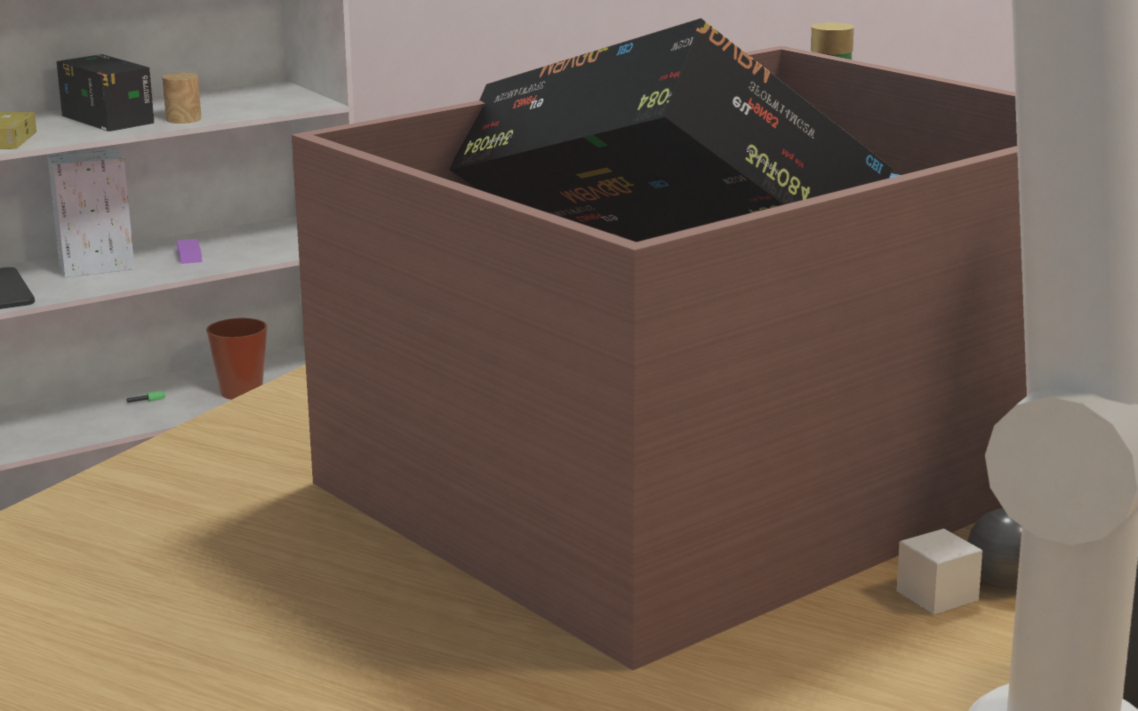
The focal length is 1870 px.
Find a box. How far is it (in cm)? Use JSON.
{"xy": [658, 138], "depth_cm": 99.8}
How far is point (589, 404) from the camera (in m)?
0.914
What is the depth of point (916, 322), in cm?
100.7
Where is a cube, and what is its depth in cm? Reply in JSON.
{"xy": [939, 571], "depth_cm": 97.9}
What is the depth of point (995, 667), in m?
0.935
